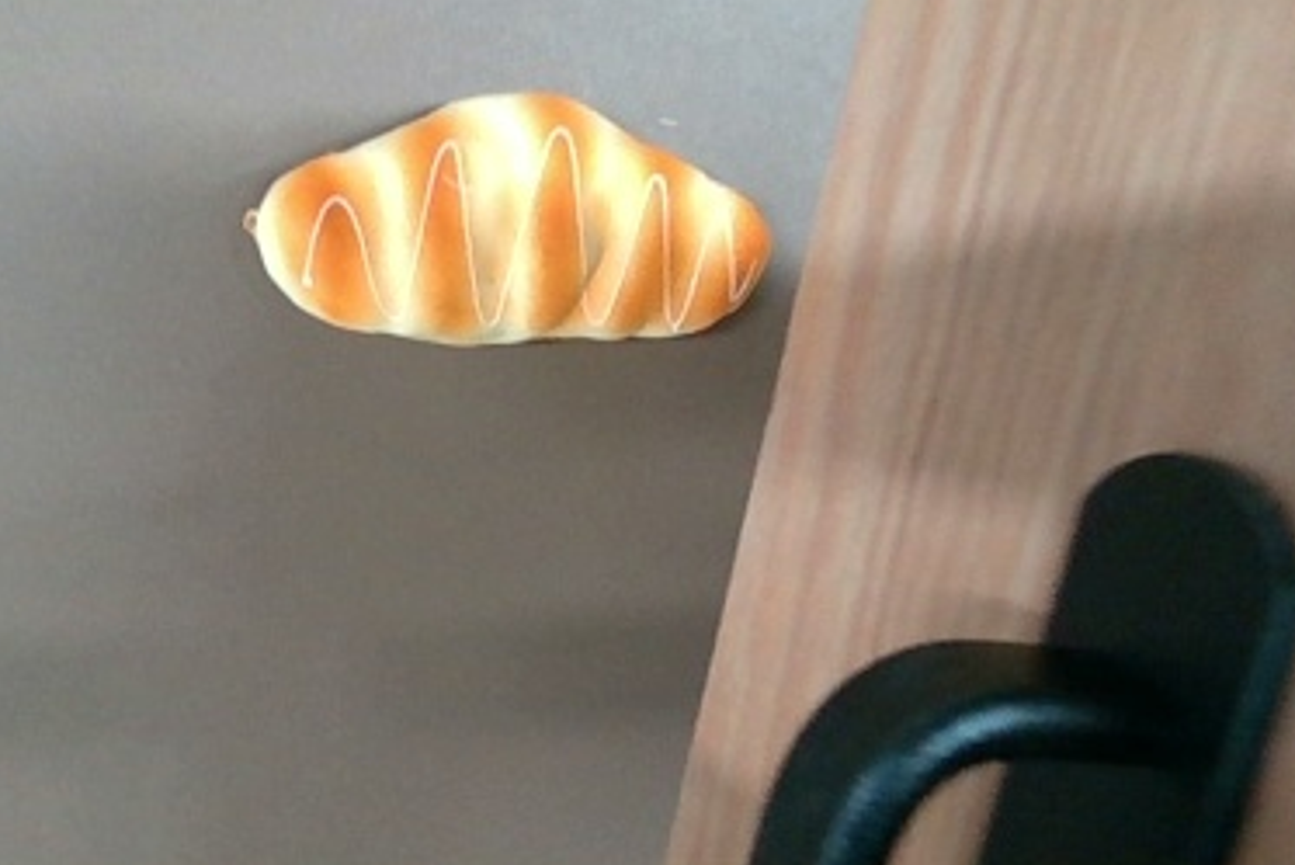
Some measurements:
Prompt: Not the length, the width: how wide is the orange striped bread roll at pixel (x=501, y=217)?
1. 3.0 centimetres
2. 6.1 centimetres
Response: 2.

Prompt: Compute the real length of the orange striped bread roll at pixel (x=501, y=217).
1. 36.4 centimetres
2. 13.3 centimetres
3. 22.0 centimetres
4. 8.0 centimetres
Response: 2.

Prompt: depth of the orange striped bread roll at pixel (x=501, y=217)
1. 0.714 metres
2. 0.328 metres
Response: 2.

